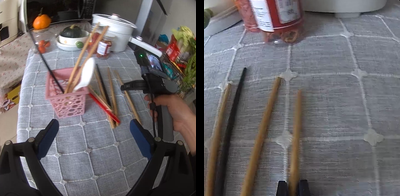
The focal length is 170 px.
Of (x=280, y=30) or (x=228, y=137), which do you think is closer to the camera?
(x=228, y=137)

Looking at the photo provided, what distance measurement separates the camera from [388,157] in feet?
0.39

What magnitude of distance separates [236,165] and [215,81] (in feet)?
0.36

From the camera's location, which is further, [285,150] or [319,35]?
[319,35]

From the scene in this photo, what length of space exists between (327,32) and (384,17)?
11.8 cm

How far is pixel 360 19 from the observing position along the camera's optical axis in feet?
0.76

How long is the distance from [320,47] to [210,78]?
5.42 inches

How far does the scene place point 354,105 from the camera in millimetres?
148

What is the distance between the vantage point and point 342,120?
14.1cm

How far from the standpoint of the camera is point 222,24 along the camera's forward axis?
240 millimetres

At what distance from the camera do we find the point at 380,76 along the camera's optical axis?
0.542 feet

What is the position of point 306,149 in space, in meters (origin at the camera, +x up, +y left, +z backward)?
(-0.040, -0.003, -0.129)

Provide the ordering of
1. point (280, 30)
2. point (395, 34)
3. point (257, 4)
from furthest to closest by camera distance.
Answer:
1. point (395, 34)
2. point (280, 30)
3. point (257, 4)

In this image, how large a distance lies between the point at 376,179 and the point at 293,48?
0.544ft

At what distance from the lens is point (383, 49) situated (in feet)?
0.62

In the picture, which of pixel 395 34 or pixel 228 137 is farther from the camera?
pixel 395 34

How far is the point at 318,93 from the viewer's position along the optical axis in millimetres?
159

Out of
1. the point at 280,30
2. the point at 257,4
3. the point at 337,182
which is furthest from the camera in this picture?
the point at 280,30

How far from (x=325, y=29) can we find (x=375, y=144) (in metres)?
0.16

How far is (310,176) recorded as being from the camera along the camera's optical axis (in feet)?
0.38

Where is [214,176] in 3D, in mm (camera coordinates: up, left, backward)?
(-63, 75, -119)

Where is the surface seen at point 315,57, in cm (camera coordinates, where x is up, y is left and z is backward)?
(4.6, -1.5, -18.8)

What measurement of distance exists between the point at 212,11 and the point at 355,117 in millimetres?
244
